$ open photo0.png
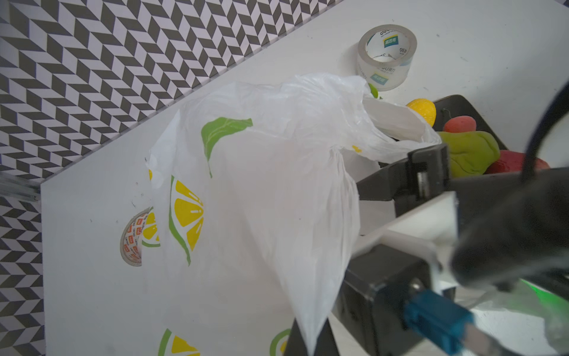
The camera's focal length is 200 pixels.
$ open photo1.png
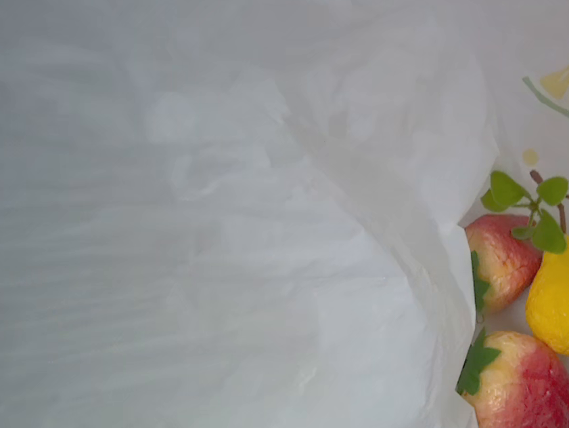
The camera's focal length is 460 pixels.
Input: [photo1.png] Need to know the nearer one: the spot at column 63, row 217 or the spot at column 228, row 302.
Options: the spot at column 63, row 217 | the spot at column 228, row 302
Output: the spot at column 228, row 302
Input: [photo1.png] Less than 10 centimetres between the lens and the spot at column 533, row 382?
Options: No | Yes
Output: No
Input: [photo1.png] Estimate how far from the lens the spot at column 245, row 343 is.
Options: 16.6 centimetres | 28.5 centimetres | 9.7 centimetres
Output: 28.5 centimetres
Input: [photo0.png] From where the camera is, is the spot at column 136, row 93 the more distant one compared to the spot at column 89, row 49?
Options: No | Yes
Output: Yes
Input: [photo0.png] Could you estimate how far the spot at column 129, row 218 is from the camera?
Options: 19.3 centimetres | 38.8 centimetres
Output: 38.8 centimetres
